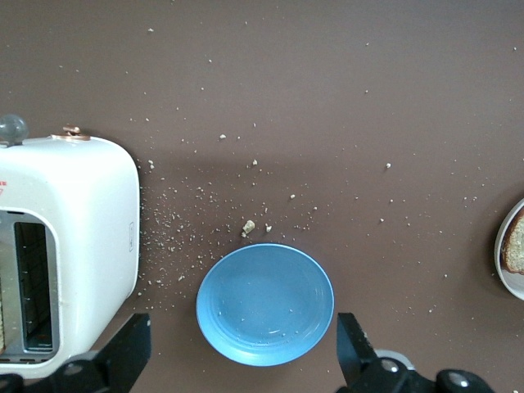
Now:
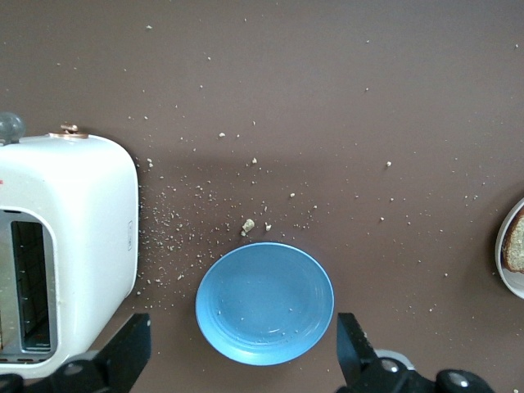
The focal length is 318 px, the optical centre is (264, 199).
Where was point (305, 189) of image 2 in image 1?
[306, 190]
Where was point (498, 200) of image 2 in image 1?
[497, 201]
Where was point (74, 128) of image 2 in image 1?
[77, 130]
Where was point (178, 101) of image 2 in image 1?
[180, 103]
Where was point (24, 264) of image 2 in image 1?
[27, 264]
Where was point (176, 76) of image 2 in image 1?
[177, 78]
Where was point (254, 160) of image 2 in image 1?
[254, 162]
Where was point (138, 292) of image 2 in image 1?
[139, 293]
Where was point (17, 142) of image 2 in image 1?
[20, 143]
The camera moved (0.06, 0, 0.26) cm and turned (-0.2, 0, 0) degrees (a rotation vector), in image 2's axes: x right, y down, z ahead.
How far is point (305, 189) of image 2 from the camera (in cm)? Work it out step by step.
Same point in image 1: (306, 190)
Lens distortion: small
Corrected for the turn = (306, 190) rotated by (0.2, 0, 0) degrees = (306, 189)
Shift in x = 306 - 305 = 1 px, too small to triangulate
Depth by eye ≈ 43.8 cm
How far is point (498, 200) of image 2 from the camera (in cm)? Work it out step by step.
Same point in image 1: (497, 201)
Lens distortion: small
Corrected for the turn = (497, 201) rotated by (0.2, 0, 0) degrees = (497, 200)
Shift in x = 497 - 498 = -1 px, too small to triangulate
Depth by eye ≈ 46.2 cm
